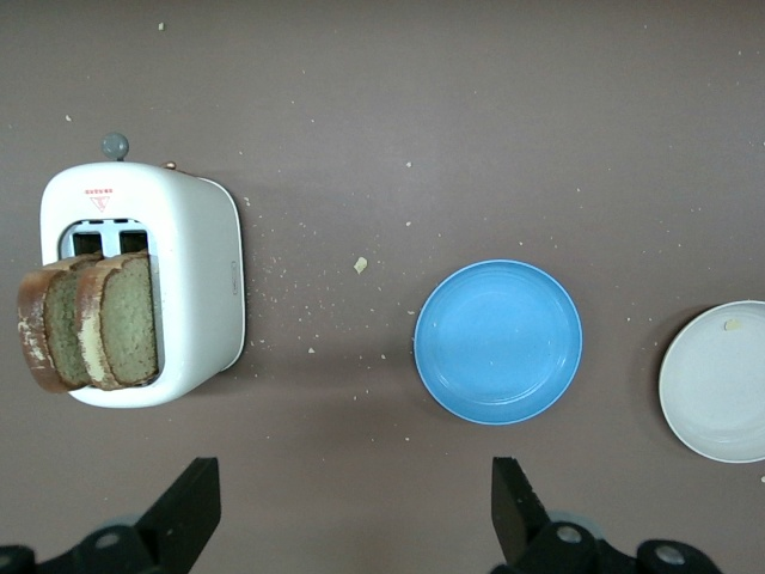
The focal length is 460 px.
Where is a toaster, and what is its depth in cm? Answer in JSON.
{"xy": [112, 208], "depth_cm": 39.9}
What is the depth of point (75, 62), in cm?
54.1
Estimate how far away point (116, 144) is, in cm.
41.2
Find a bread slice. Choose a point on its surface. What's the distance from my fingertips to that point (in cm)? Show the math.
Where the fingertips would meet: pixel (357, 467), depth ≈ 16.4 cm
Bread slice: pixel (49, 287), depth ≈ 34.5 cm
Forward = object depth − fingertip depth = 34.5 − 16.4 = 18.1 cm
Right of the fingertips ≈ -24.3 cm
Down from the fingertips ≈ -6.6 cm
Distance = √(forward² + right² + down²) = √(18.1² + (-24.3)² + (-6.6)²) = 31.0 cm
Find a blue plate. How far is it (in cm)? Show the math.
Pixel: (497, 334)
Opposite edges: (415, 342), (581, 342)
Size in pixels = 581 − 415 = 166 px
True size ≈ 19.7 cm
Depth = focal length × true size ÷ size in pixels = 460 × 19.7 ÷ 166 = 54.6 cm
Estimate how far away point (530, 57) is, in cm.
53.5
